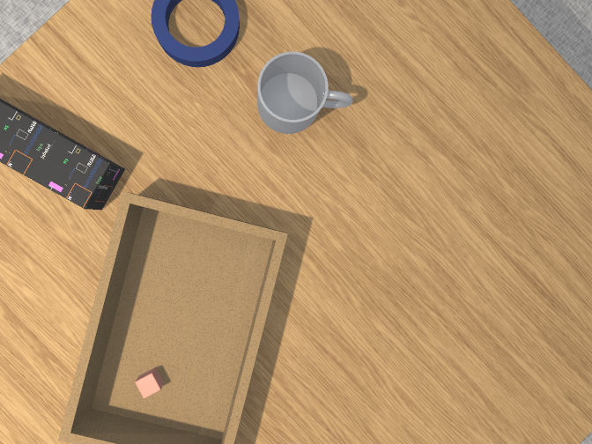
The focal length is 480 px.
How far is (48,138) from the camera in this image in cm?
55.2

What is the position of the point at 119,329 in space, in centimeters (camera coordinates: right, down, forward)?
(-23.3, 14.1, 62.3)

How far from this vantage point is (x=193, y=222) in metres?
0.631

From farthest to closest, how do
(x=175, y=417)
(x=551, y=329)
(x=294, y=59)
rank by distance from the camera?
(x=551, y=329), (x=175, y=417), (x=294, y=59)

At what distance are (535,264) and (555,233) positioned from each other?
2.01 inches

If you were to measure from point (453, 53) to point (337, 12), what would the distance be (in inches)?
6.55

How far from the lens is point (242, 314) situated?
2.092 ft

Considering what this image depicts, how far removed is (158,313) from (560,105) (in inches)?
24.25

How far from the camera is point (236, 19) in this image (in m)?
0.614

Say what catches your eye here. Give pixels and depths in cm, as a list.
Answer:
- mug [294, 92]: 64.1 cm

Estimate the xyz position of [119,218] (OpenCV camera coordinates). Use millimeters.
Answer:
(-207, -5, 553)

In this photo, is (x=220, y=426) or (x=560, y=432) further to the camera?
(x=560, y=432)

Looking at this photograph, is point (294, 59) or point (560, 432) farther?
point (560, 432)

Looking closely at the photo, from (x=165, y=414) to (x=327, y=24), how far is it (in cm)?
56.4

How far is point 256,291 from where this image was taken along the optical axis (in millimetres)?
639

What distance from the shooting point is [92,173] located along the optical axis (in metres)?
0.556

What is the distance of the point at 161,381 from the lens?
0.621 metres

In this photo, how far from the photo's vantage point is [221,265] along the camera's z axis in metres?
0.635
